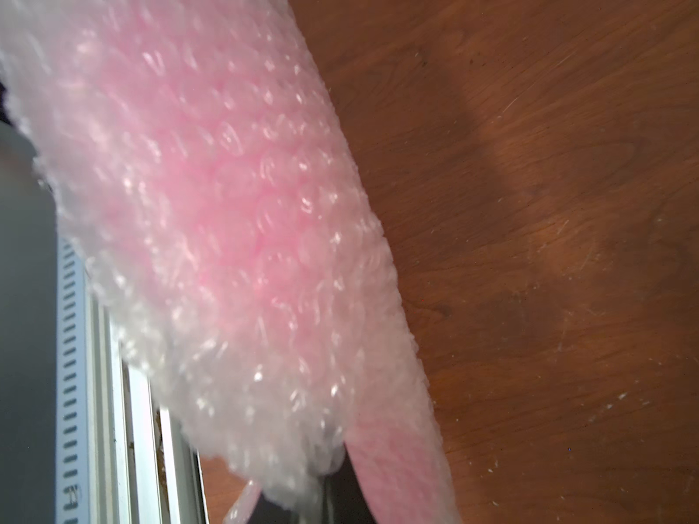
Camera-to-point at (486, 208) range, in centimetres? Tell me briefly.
The point at (486, 208) is at a depth of 20.1cm.

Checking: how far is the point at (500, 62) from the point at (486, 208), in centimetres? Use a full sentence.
The 3D distance between the point at (500, 62) and the point at (486, 208) comes to 9.9cm.

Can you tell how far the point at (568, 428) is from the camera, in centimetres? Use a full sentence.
The camera sees the point at (568, 428) at a depth of 17.3cm.

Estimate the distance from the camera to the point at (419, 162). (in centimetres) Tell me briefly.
The depth at the point at (419, 162) is 21.6cm.

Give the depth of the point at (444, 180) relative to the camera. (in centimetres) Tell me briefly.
The point at (444, 180) sits 21.0cm from the camera.

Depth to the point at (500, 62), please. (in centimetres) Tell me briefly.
From the lens, the point at (500, 62) is about 21.6cm away.

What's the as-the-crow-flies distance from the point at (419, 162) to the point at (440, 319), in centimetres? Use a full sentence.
Between the point at (419, 162) and the point at (440, 319), the distance is 10.3cm.

